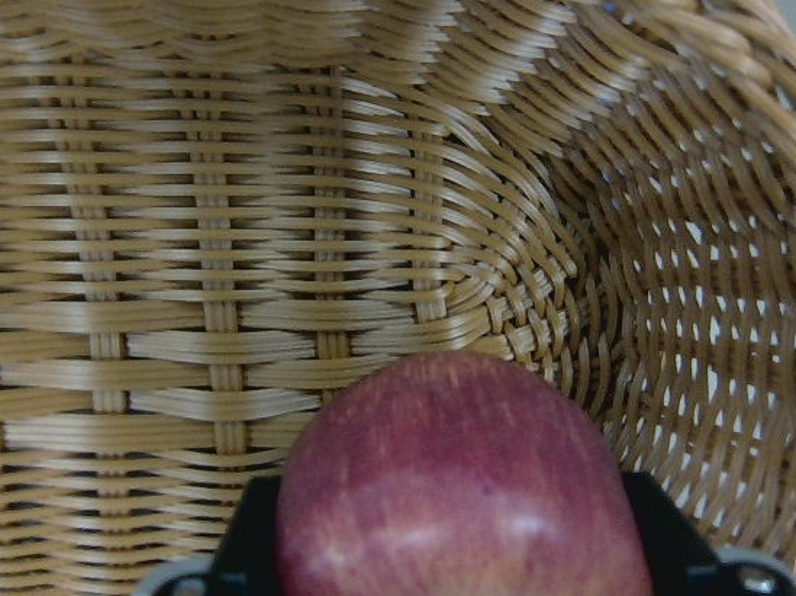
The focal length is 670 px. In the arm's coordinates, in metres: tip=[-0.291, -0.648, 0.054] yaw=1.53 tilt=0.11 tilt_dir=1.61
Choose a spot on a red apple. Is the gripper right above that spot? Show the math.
Red apple: at (460, 492)
Spot straight below the gripper: (422, 437)
Offset right in the picture ≈ -0.004 m
Offset up in the picture ≈ 0.021 m, after correcting for the viewing angle (in raw pixels, the point is below the landing spot)
Picture right, in the arm's axes = (cos(yaw), sin(yaw)) = (cos(1.53), sin(1.53)) = (0.041, 0.999)
Picture up, in the arm's axes = (-sin(yaw), cos(yaw)) = (-0.999, 0.041)
Move = offset right × picture right + offset up × picture up = -0.004 × (0.041, 0.999) + 0.021 × (-0.999, 0.041) = (-0.021, -0.003) m
Target = tip + move = (-0.291, -0.648) + (-0.021, -0.003) = (-0.312, -0.651) m
Length of the move = √((-0.021)² + (-0.003)²) = 0.021 m
Lined up (within 0.02 m)? 0.021 ≥ 0.02, so no
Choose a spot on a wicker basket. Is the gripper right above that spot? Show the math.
Wicker basket: at (222, 200)
Spot straight below the gripper: (422, 437)
Offset right in the picture ≈ -0.054 m
Offset up in the picture ≈ 0.072 m
Picture right, in the arm's axes = (cos(yaw), sin(yaw)) = (cos(1.53), sin(1.53)) = (0.041, 0.999)
Picture up, in the arm's axes = (-sin(yaw), cos(yaw)) = (-0.999, 0.041)
Move = offset right × picture right + offset up × picture up = -0.054 × (0.041, 0.999) + 0.072 × (-0.999, 0.041) = (-0.074, -0.051) m
Target = tip + move = (-0.291, -0.648) + (-0.074, -0.051) = (-0.365, -0.699) m
Length of the move = √((-0.074)² + (-0.051)²) = 0.090 m
Lined up (within 0.02 m)? 0.090 ≥ 0.02, so no
